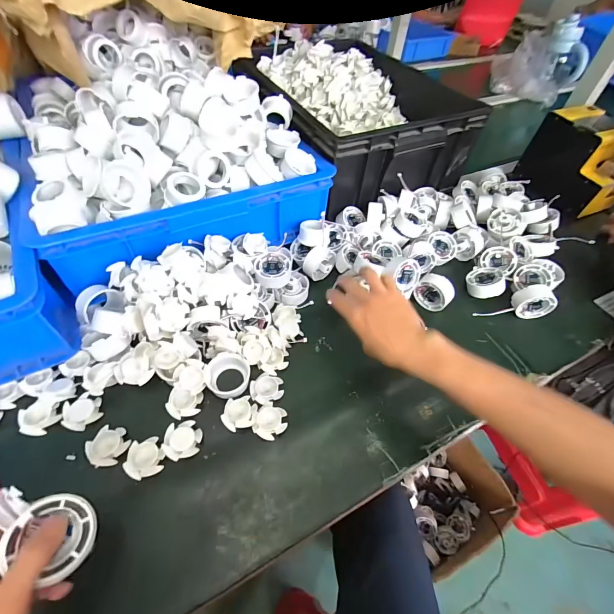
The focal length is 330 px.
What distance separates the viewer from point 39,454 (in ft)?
1.23

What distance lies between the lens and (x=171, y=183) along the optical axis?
0.44 metres

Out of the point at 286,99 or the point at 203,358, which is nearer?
the point at 203,358

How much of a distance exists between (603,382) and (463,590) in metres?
0.64

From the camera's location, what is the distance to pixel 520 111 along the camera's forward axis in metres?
1.11

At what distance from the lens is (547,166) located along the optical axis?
2.259 ft

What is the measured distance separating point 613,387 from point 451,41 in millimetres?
1318

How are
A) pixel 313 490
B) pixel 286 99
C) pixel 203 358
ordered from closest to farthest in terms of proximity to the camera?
pixel 313 490
pixel 203 358
pixel 286 99

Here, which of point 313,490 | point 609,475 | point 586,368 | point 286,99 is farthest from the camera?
point 586,368

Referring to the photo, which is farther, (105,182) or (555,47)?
(555,47)

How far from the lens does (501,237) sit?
570 millimetres

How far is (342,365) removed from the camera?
448 millimetres

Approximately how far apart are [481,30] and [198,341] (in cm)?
187.1

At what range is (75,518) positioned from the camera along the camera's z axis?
0.27 m

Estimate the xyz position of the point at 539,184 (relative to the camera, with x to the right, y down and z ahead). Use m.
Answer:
(0.507, -0.267, 0.712)

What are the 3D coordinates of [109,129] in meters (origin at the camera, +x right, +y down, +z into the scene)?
(-0.259, -0.232, 0.434)

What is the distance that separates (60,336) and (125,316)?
0.08m

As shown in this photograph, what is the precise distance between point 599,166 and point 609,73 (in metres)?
0.21

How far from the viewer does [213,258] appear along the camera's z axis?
0.47m

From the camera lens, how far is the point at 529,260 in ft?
1.84

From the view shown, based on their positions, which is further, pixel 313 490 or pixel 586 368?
pixel 586 368

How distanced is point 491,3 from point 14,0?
1.75m

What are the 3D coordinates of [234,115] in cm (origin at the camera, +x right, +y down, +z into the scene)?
(-11.2, -29.5, 50.8)
